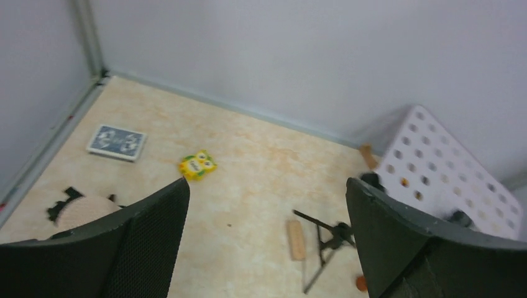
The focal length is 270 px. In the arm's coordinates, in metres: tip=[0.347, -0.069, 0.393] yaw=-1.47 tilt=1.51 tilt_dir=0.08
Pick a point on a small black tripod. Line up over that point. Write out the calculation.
Small black tripod: at (341, 231)
Where the gripper would land: (196, 292)
Gap right in the image ≈ 0.226 m
Gap up in the image ≈ 0.092 m
Image right, in the arm's axes = (cos(yaw), sin(yaw)) = (cos(-1.47), sin(-1.47)) = (0.101, -0.995)
Image up, in the arm's axes = (-sin(yaw), cos(yaw)) = (0.995, 0.101)
Move = gap right × image right + gap up × image up = 0.226 × (0.101, -0.995) + 0.092 × (0.995, 0.101) = (0.114, -0.216) m
Target = tip + move = (0.347, -0.069) + (0.114, -0.216) = (0.461, -0.285) m
Length of the move = √(0.114² + (-0.216)²) = 0.244 m
Lined up to begin with (within 0.02 m)? 0.244 ≥ 0.02, so no
